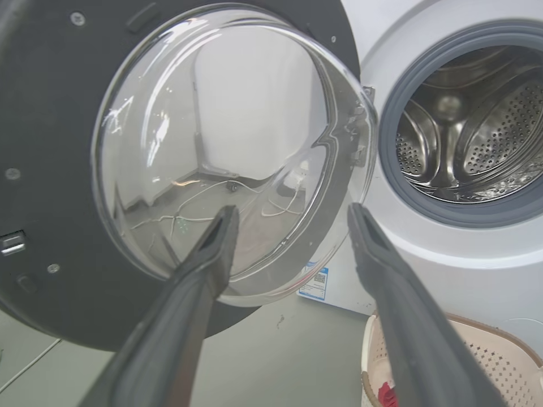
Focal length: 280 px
In camera coordinates, the point at (395,219) has a depth of 0.549 metres.
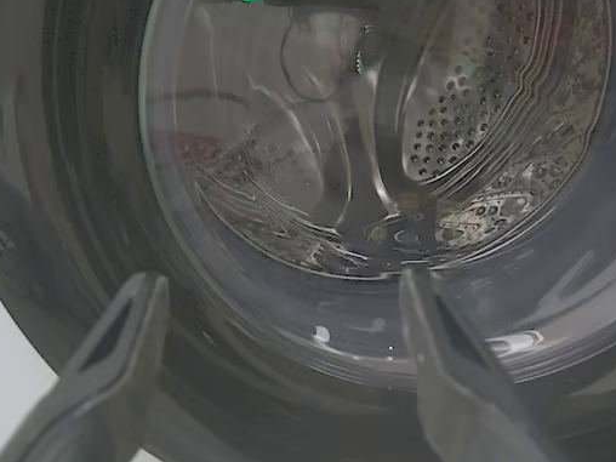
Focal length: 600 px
In camera coordinates, the point at (300,277) has a depth of 0.414 metres.
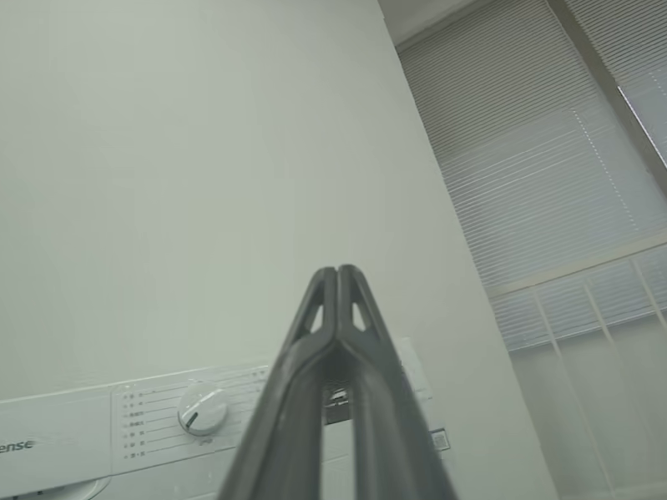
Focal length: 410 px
In camera coordinates, the control panel at (6,448) has a depth of 0.415 metres.
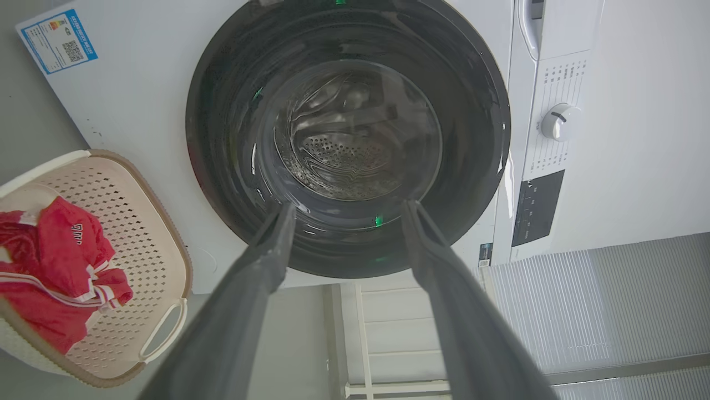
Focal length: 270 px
In camera coordinates, the point at (129,275) has a depth of 0.507 metres.
